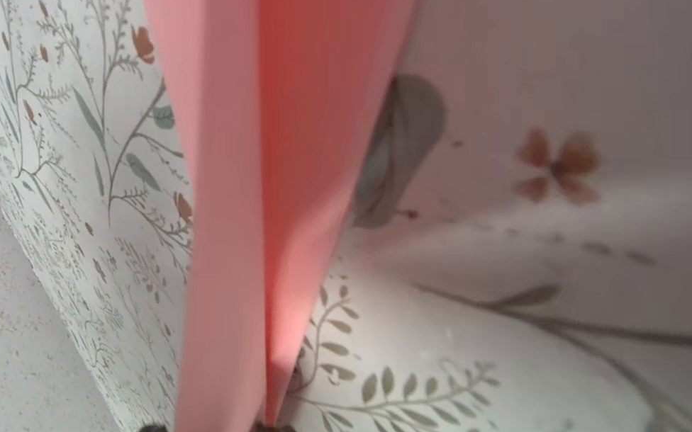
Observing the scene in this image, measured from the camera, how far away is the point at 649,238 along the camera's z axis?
69mm

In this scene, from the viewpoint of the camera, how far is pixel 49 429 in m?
0.61

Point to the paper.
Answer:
(271, 27)

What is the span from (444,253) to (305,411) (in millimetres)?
93

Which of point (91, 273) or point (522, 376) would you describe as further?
point (91, 273)

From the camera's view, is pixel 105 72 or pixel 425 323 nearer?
pixel 425 323

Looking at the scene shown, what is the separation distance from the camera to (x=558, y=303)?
82 millimetres

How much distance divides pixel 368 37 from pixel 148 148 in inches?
4.05

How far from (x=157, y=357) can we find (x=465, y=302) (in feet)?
0.77

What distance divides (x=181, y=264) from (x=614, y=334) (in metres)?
0.14

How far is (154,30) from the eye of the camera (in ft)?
0.37

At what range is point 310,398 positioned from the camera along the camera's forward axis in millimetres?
153

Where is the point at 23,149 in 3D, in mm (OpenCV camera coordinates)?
(-232, -44, 297)

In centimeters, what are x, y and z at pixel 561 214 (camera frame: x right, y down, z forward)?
(2.7, -0.1, 7.4)

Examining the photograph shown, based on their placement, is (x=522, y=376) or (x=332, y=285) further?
(x=332, y=285)

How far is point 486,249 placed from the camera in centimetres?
8.5

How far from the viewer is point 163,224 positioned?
17.3cm

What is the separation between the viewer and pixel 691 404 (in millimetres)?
77
